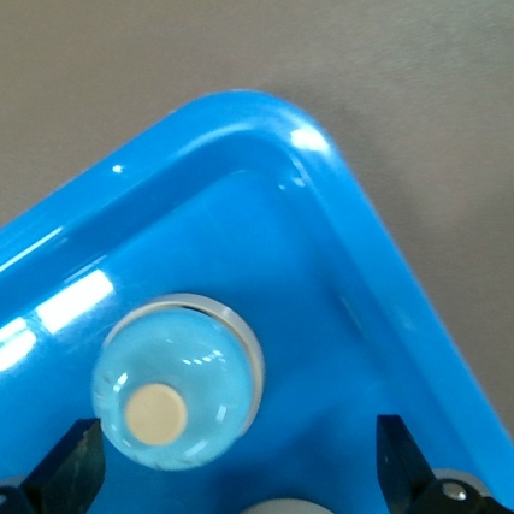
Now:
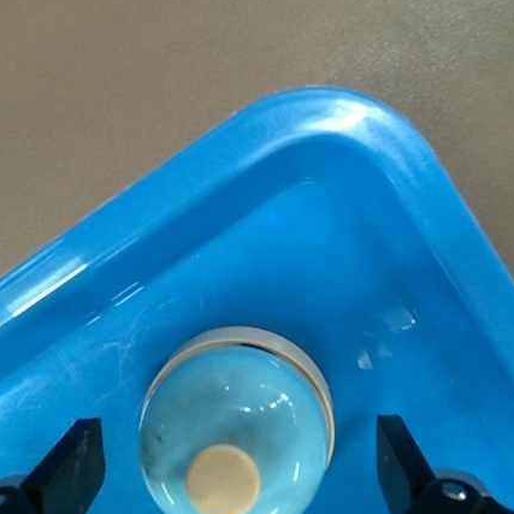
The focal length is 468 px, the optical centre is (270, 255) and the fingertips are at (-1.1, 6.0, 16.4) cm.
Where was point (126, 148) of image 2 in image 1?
[91, 137]
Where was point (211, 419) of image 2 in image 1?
[150, 364]
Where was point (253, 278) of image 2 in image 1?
[200, 253]
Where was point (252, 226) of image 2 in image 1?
[198, 208]
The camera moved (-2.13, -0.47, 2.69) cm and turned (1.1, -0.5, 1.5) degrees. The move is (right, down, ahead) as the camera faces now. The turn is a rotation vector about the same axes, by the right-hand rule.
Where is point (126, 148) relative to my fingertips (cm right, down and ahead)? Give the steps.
Match in image 1: (91, 137)
Lens distortion: small
With the camera's turn undone = (91, 137) rotated by (-1.1, 0.5, -1.5) degrees = (94, 152)
Disparity in x = 94 - 126 = -32 px
Pixels from centre = 94 - 270 = -176 px
Depth = (focal length × move right - pixels from centre × move ahead) / disparity = (468 × (-2.13) - (-176) × 2.69) / (-32) = (-996.84 - (-473.44)) / (-32) = -523.4 / (-32) = 16.4 cm
Right of the camera = (x - centre x) × depth / focal length = (126 - 270) × 16.4 / 468 = -5.0 cm
Down from the camera = (y - centre y) × depth / focal length = (148 - 255) × 16.4 / 468 = -3.7 cm
Offset = (right, down, depth) - fingertips = (-5.0, -3.7, 16.4) - (-1.1, 6.0, 16.4) = (-3.9, -9.7, 0.0) cm
Between the fingers? no
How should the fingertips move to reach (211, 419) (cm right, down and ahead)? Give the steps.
Match in image 1: (150, 364)
Lens distortion: small
With the camera's turn undone = (150, 364) rotated by (-1.1, 0.5, -1.5) degrees = (157, 376)
Disparity in x = 157 - 211 = -54 px
Pixels from centre = 157 - 270 = -113 px
Depth = (focal length × move right - pixels from centre × move ahead) / disparity = (468 × (-2.13) - (-113) × 2.69) / (-54) = (-996.84 - (-303.97)) / (-54) = -692.87 / (-54) = 12.8 cm
Right of the camera = (x - centre x) × depth / focal length = (211 - 270) × 12.8 / 468 = -1.6 cm
Down from the camera = (y - centre y) × depth / focal length = (419 - 255) × 12.8 / 468 = 4.5 cm
Offset = (right, down, depth) - fingertips = (-1.6, 4.5, 12.8) - (-1.1, 6.0, 16.4) = (-0.5, -1.5, -3.6) cm
Between the fingers? no
